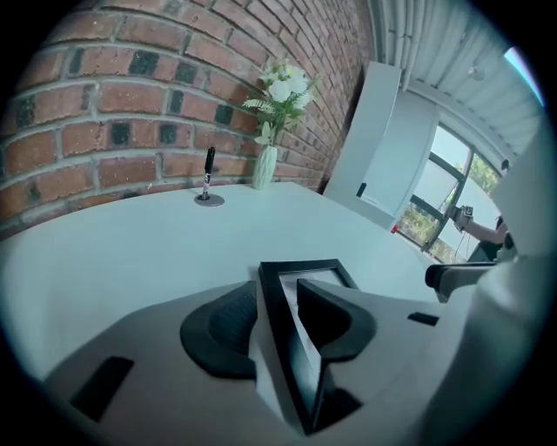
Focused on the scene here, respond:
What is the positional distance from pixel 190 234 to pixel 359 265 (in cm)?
25.9

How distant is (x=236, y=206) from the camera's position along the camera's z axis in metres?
0.248

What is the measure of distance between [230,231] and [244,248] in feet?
0.124

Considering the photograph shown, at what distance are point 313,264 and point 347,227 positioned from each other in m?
0.230

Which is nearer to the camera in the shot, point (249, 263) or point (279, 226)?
point (249, 263)

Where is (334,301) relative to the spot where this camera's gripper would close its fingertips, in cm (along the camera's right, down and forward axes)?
(2.2, -1.0, -5.1)

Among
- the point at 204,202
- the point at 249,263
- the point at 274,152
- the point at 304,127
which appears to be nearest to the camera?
the point at 249,263

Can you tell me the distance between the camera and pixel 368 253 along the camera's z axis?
237 mm

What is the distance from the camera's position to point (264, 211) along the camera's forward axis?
10.38 inches

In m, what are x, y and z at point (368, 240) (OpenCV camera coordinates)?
(0.234, 0.054, 0.292)

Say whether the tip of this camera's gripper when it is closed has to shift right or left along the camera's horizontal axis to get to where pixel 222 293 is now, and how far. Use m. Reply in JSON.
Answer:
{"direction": "left", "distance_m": 0.046}

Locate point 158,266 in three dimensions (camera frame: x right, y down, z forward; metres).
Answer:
(-0.114, 0.046, 0.098)

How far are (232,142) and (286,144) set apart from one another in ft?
0.782

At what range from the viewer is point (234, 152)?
30.2 cm

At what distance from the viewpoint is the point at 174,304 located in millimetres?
60

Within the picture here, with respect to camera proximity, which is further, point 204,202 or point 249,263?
point 204,202

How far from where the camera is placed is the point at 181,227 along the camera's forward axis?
15.2cm

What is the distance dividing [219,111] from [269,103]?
4.16 inches

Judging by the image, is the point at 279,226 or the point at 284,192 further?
the point at 284,192

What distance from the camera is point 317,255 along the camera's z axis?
18.8cm

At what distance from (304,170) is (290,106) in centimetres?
46.2

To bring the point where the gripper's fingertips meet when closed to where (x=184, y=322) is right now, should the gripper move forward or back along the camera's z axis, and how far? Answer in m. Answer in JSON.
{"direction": "back", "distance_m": 0.064}

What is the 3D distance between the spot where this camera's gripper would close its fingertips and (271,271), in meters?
0.019

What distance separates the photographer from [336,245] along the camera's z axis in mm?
230

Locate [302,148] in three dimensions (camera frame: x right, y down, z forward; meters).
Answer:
(0.117, -0.325, 0.549)

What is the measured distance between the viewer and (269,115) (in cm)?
24.3

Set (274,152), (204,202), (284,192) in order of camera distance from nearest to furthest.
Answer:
(204,202) < (274,152) < (284,192)
